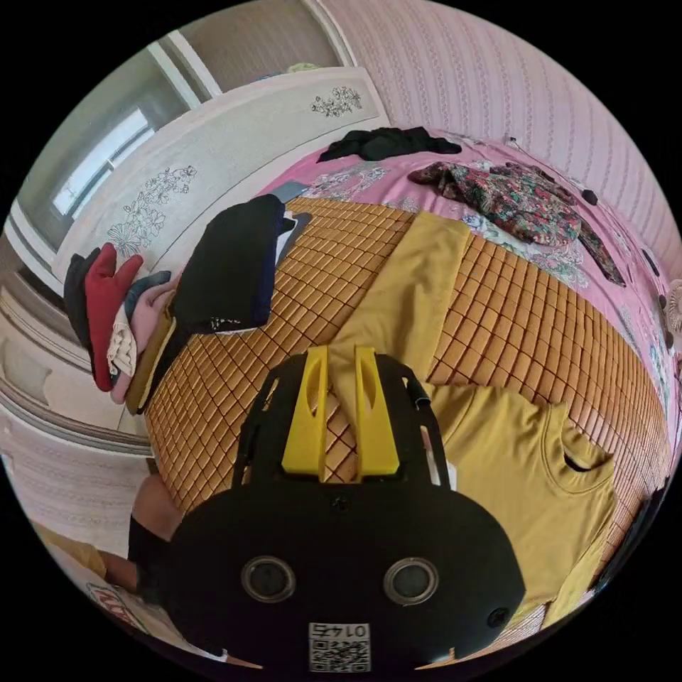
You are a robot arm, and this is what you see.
In this image, which is closer: pixel column 176, row 401 or pixel column 216, row 195?
[A] pixel column 216, row 195
[B] pixel column 176, row 401
[B] pixel column 176, row 401
In this image, which is closer: pixel column 286, row 184 or pixel column 396, row 271?
[A] pixel column 286, row 184
[B] pixel column 396, row 271
[B] pixel column 396, row 271
In this image, which is closer: pixel column 215, row 444 or pixel column 349, row 489?
[A] pixel column 215, row 444
[B] pixel column 349, row 489
[B] pixel column 349, row 489
Length of the straight line joining pixel column 396, row 271 and pixel column 176, row 401?
[A] 34.5 inches
[B] 18.3 inches
[C] 9.7 inches
[D] 65.2 inches
[B] 18.3 inches
